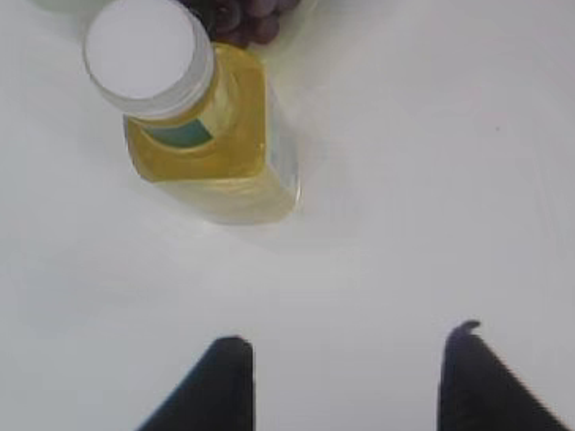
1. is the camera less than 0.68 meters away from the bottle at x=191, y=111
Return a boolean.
True
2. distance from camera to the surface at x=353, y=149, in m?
0.447
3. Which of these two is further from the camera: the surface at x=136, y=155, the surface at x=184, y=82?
surface at x=136, y=155
